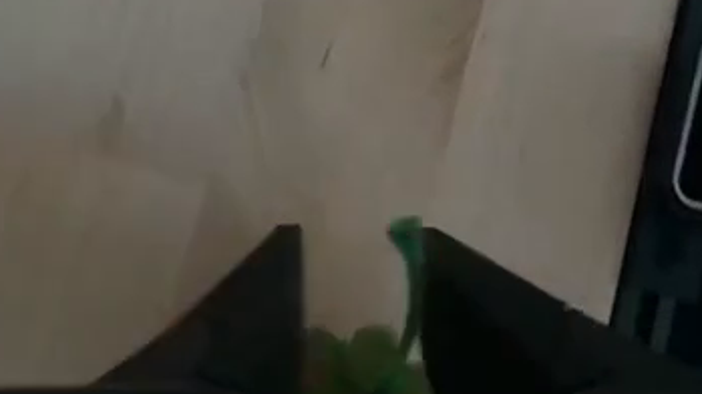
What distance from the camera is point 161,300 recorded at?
11.6 cm

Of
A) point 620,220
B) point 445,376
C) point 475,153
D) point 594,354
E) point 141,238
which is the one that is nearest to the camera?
point 594,354

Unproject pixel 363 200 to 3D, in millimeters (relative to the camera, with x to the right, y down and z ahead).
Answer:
(2, 0, 133)

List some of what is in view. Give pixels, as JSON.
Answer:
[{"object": "thin green stem", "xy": [409, 274]}]

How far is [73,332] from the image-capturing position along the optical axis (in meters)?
0.109

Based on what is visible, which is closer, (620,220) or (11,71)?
(11,71)

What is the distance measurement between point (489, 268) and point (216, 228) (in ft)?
0.171

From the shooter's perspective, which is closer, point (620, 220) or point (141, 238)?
point (141, 238)

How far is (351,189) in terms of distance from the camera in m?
0.132

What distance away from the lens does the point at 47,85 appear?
10.4cm

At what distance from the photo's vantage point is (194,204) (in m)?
0.117

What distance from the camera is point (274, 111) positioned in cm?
12.3

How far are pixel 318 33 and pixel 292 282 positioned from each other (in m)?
0.058

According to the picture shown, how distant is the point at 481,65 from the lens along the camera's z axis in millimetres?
145

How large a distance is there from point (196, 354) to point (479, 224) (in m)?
0.094

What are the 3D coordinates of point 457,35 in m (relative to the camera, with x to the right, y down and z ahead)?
(0.023, -0.035, 0.141)

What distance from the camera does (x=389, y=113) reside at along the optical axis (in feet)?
0.442

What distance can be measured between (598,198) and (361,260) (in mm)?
66
